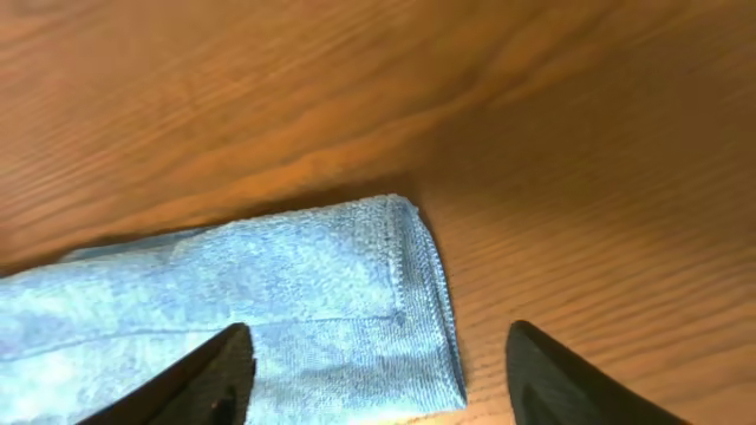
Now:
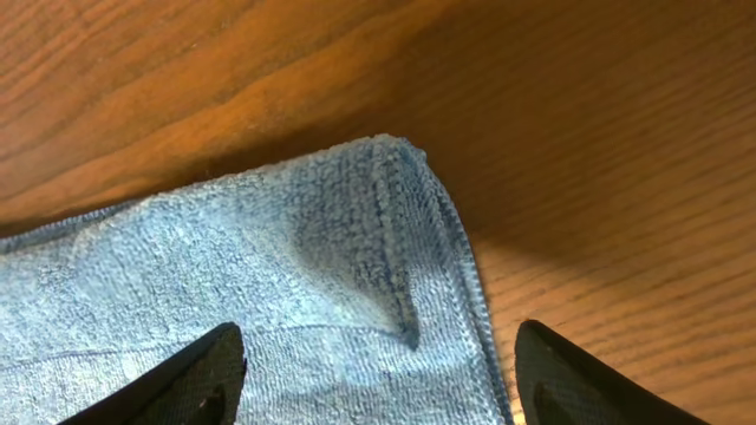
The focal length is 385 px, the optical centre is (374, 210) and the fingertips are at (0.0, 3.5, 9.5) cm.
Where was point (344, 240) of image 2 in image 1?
[364, 253]
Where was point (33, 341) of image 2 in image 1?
[121, 319]
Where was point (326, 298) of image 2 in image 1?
[346, 296]
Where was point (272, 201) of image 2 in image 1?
[321, 228]
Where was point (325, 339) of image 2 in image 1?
[340, 330]
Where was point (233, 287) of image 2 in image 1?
[282, 287]
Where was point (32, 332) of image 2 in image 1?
[123, 311]
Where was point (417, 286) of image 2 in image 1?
[407, 295]
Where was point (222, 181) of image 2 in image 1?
[287, 214]
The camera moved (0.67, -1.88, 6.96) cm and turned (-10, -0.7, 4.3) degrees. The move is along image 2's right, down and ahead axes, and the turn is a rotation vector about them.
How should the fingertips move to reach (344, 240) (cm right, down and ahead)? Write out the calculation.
Same point in image 1: (364, 253)
Lens distortion: small
Without the rotation = (364, 253) rotated by (10, 0.7, -4.3) degrees = (369, 186)
Parallax in y = 186 − 240 = -54 px
Pixels from centre = 186 − 210 = -24 px
Depth = (focal length × move down − pixels from centre × move ahead) ÷ parallax = (385 × (-1.88) − (-24) × 6.96) ÷ (-54) = (-723.8 − (-167.04)) ÷ (-54) = -556.76 ÷ (-54) = 10.3 cm
Right of the camera = (x − centre x) × depth ÷ focal length = (344 − 374) × 10.3 ÷ 385 = -0.8 cm
Down from the camera = (y − centre y) × depth ÷ focal length = (240 − 210) × 10.3 ÷ 385 = 0.8 cm
From the fingertips = (right, down, depth) − fingertips = (-0.8, 0.8, 10.3) − (0.0, 3.5, 9.5) = (-0.8, -2.7, 0.8) cm
Between the fingers? no
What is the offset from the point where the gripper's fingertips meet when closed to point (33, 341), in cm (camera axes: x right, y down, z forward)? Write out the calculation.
Same point in image 1: (121, 319)
Lens distortion: small
Without the rotation = (121, 319) rotated by (10, 0.7, -4.3) degrees = (143, 266)
Parallax in x = 143 − 33 = 110 px
Pixels from centre = 143 − 374 = -231 px
Depth = (focal length × move right − pixels from centre × move ahead) ÷ parallax = (385 × 0.67 − (-231) × 6.96) ÷ 110 = (257.95 − (-1607.76)) ÷ 110 = 1865.71 ÷ 110 = 17.0 cm
Right of the camera ≈ -15.3 cm
Down from the camera ≈ 5.9 cm
From the fingertips = (right, down, depth) − fingertips = (-15.3, 5.9, 17.0) − (0.0, 3.5, 9.5) = (-15.3, 2.4, 7.5) cm
Between the fingers? no
